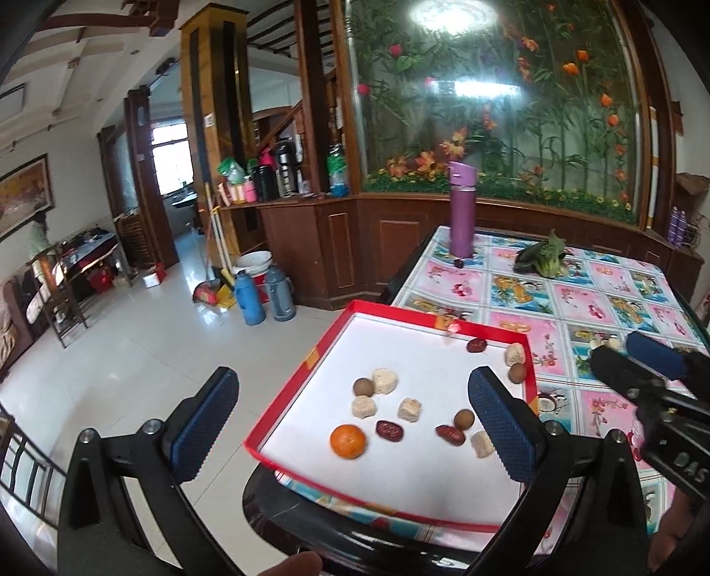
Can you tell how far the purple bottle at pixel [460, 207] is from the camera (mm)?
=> ~555mm
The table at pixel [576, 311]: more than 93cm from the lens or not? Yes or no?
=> No
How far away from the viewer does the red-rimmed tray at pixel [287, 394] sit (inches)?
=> ~11in
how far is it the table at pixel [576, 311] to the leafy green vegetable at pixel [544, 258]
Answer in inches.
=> ~6in
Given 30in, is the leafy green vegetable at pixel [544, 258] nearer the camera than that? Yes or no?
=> Yes
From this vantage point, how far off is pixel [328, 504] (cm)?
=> ~18cm
